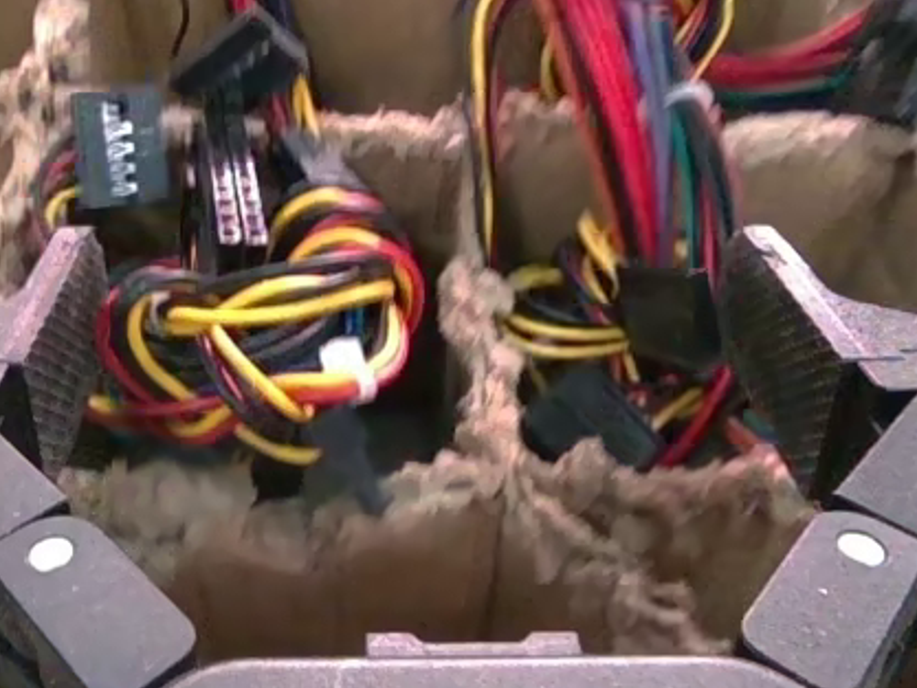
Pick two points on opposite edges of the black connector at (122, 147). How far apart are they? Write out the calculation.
Physical size ≈ 1.6 cm
Edge pixels: (76, 151), (163, 144)
Size in pixels = sqrt((163 - 76)^2 + (151 - 144)^2) = 87 px
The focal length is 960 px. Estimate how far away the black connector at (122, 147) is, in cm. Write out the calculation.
Depth = focal length * physical size / size in pixels = 960 * 1.6 / 87 = 17.7 cm
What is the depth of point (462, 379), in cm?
16.2
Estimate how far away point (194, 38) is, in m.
0.265
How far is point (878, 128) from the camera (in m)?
0.196
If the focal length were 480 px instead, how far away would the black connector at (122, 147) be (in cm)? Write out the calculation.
Depth = focal length * physical size / size in pixels = 480 * 1.6 / 87 = 8.8 cm
